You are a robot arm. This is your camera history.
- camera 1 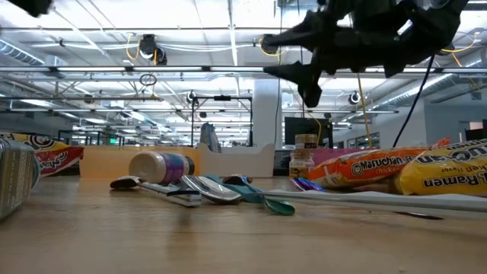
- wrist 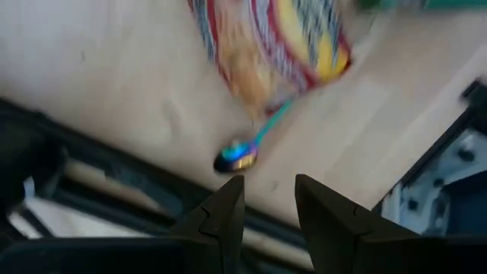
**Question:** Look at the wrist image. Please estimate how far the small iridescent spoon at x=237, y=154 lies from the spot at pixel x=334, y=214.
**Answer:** 7.4in.

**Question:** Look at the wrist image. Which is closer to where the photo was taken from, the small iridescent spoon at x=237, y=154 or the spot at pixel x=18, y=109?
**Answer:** The spot at pixel x=18, y=109.

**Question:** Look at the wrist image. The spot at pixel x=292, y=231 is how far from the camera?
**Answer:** 11.7in.

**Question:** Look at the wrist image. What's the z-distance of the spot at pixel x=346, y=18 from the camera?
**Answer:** 8.3in.

